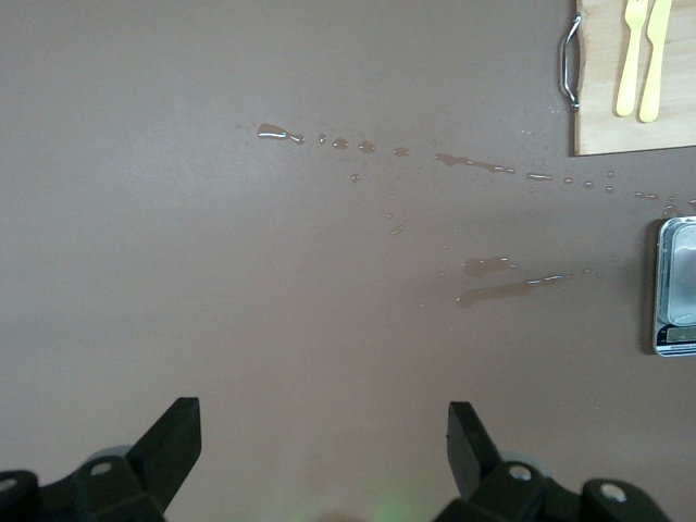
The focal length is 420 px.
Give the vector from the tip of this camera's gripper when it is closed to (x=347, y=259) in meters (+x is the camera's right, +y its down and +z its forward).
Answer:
(0.005, -0.071, 0.447)

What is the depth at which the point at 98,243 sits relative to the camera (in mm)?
611

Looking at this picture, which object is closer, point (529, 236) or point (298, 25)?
point (298, 25)

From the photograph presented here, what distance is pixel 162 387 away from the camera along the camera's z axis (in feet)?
2.152

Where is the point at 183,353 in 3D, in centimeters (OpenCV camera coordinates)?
(-25.8, 13.5, 64.4)

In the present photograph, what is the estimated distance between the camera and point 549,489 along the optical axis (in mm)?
104

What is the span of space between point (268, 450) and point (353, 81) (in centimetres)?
57.3

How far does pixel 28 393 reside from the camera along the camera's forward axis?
660 mm

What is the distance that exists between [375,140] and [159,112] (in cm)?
29.9

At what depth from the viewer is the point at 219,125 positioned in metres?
0.576

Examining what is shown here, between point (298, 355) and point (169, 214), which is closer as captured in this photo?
point (169, 214)

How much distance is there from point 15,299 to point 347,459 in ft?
1.855

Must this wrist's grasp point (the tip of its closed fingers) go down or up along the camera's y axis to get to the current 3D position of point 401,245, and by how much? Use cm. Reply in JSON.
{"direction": "up", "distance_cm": 9.1}

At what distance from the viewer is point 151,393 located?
0.658 metres

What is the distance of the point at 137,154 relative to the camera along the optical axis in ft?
1.921

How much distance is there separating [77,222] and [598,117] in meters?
0.737

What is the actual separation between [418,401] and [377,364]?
0.088 metres

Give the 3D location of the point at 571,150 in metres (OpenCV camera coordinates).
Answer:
(0.302, -0.158, 0.574)

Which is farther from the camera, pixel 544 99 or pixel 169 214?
pixel 169 214

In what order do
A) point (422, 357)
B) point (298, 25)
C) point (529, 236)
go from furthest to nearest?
1. point (422, 357)
2. point (529, 236)
3. point (298, 25)

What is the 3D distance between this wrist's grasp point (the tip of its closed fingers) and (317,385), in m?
0.503

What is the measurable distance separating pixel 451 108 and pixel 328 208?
0.215 meters

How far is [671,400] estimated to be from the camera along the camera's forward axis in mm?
645

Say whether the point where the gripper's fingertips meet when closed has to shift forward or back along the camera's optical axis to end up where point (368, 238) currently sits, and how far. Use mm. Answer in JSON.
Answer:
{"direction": "forward", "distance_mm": 440}

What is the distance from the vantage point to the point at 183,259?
24.21 inches

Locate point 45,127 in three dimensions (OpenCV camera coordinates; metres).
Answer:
(-0.425, -0.191, 0.579)

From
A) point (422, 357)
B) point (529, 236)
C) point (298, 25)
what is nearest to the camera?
point (298, 25)
